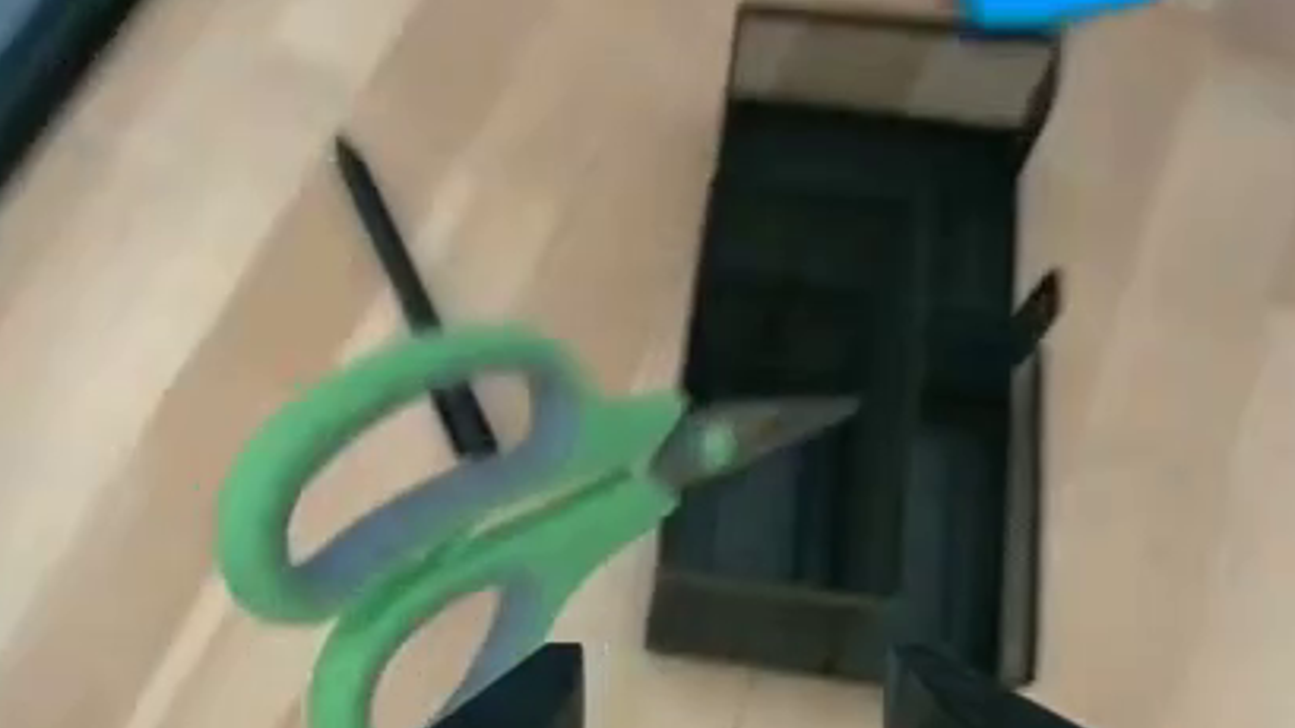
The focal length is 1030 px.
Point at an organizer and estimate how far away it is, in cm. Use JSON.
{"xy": [853, 549], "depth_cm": 30.9}
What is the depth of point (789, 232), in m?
0.344
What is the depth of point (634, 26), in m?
0.381
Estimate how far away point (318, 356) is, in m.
0.337
